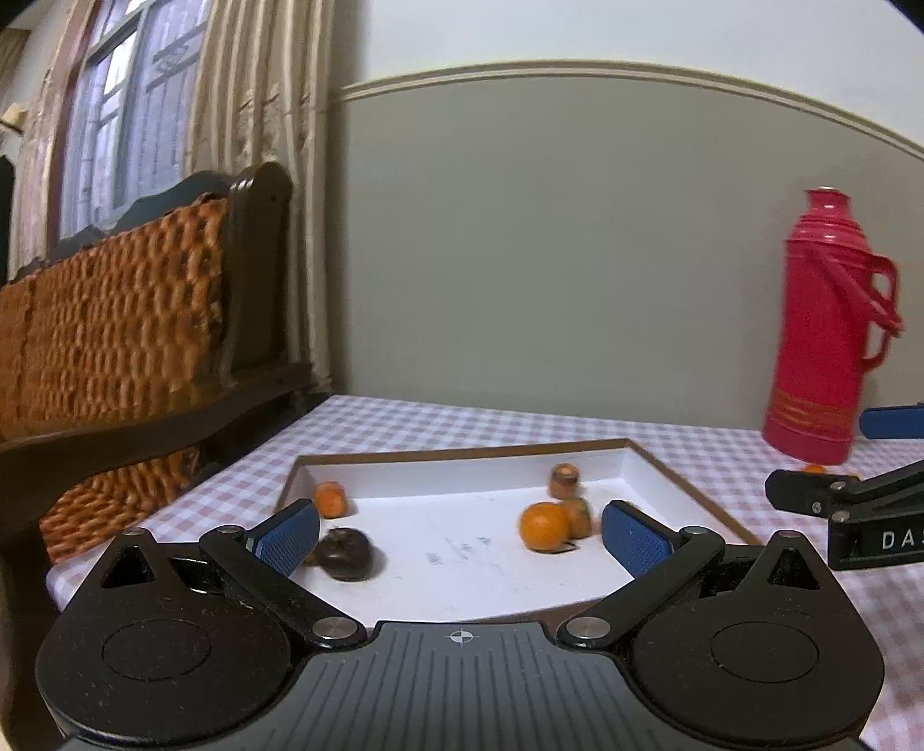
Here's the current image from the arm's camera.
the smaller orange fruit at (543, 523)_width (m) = 0.038
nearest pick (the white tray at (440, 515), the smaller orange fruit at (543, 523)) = smaller orange fruit
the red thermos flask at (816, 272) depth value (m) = 0.392
